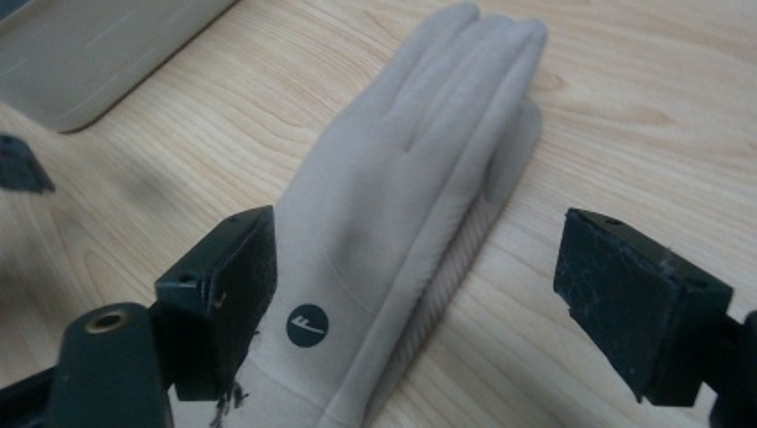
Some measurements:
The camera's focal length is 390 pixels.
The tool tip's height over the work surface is 5.9 cm.
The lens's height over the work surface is 16.1 cm.
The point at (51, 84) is 3.6 cm above the work surface.
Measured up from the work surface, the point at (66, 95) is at 2.6 cm.
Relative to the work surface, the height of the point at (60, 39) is 5.2 cm.
